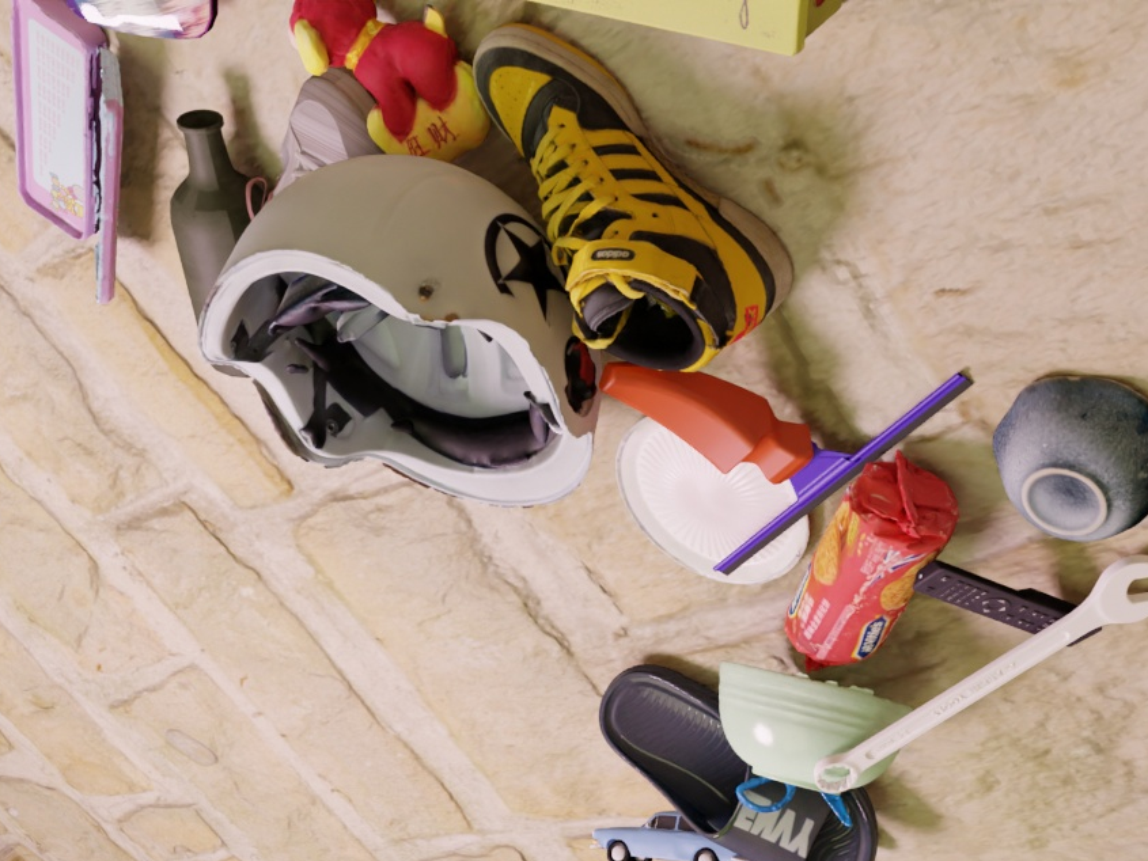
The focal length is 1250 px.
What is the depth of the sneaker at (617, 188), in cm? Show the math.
Edges: (474, 52), (755, 329)
True size across the line of sight ≈ 23.2 cm
Apparent size = sqrt((755 - 474)^2 + (329 - 52)^2) = 395 px
Depth = focal length * true size / apparent size = 1250 * 23.2 / 395 = 73.4 cm
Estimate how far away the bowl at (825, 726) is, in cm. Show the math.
Edges: (718, 673), (910, 711)
True size across the line of sight ≈ 14.5 cm
Apparent size = sqrt((910 - 718)^2 + (711 - 673)^2) = 196 px
Depth = focal length * true size / apparent size = 1250 * 14.5 / 196 = 92.5 cm
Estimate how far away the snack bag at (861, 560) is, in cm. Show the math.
Edges: (934, 473), (809, 670)
True size across the line of sight ≈ 15.8 cm
Apparent size = sqrt((934 - 809)^2 + (670 - 473)^2) = 233 px
Depth = focal length * true size / apparent size = 1250 * 15.8 / 233 = 84.8 cm
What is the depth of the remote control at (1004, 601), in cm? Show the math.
Edges: (920, 570), (1058, 619)
True size across the line of sight ≈ 9.4 cm
Apparent size = sqrt((1058 - 920)^2 + (619 - 570)^2) = 146 px
Depth = focal length * true size / apparent size = 1250 * 9.4 / 146 = 80.5 cm
